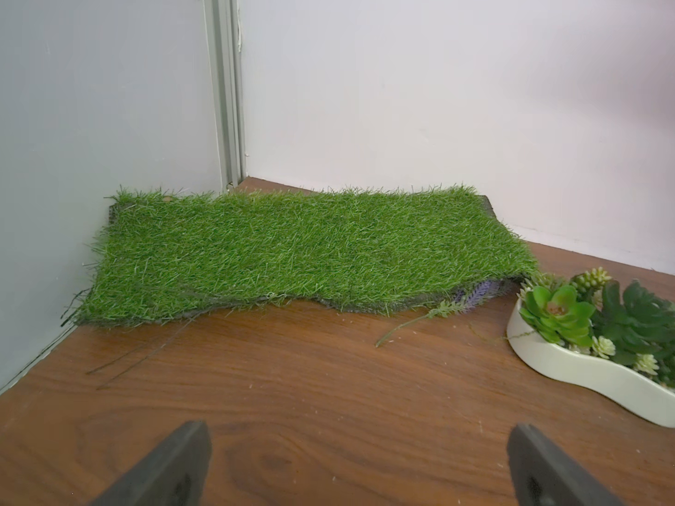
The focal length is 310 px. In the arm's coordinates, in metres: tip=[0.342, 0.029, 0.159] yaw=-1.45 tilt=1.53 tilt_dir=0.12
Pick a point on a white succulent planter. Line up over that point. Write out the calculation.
White succulent planter: pixel (591, 372)
Spot straight below the gripper: below the picture
Offset right in the picture ≈ 0.223 m
Offset up in the picture ≈ 0.132 m
Picture right, in the arm's axes = (cos(yaw), sin(yaw)) = (cos(-1.45), sin(-1.45)) = (0.121, -0.993)
Picture up, in the arm's axes = (-sin(yaw), cos(yaw)) = (0.993, 0.121)
Move = offset right × picture right + offset up × picture up = 0.223 × (0.121, -0.993) + 0.132 × (0.993, 0.121) = (0.158, -0.205) m
New position = tip + move = (0.342, 0.029) + (0.158, -0.205) = (0.500, -0.176) m
Length of the move = √(0.158² + (-0.205)²) = 0.259 m
Lined up before moving (within 0.02 m)? 0.259 ≥ 0.02, so no
